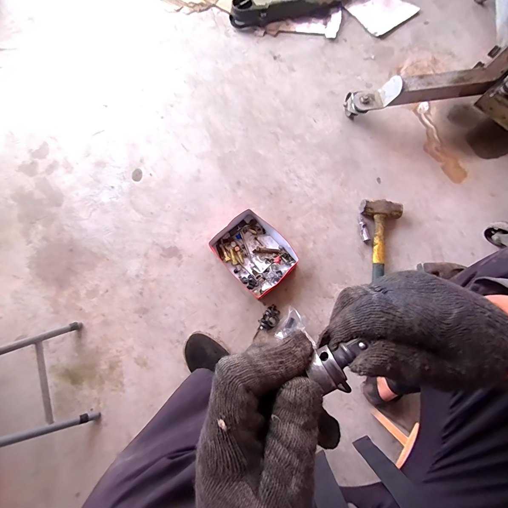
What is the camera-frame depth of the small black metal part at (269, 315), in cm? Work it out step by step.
Edges: (275, 305), (260, 329)
Actual span across the view ≈ 7.5 cm
Span in pixels = √((275 − 260)² + (329 − 305)²) = 28 px
Focal length ≈ 270 px
Depth = focal length × actual span ÷ span in pixels = 270 × 7.5 ÷ 28 = 72.3 cm
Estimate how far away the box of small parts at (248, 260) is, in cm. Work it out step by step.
Edges: (227, 225), (281, 282)
Actual span across the view ≈ 21.7 cm
Span in pixels = √((281 − 227)² + (282 − 225)²) = 79 px
Depth = focal length × actual span ÷ span in pixels = 270 × 21.7 ÷ 79 = 74.2 cm
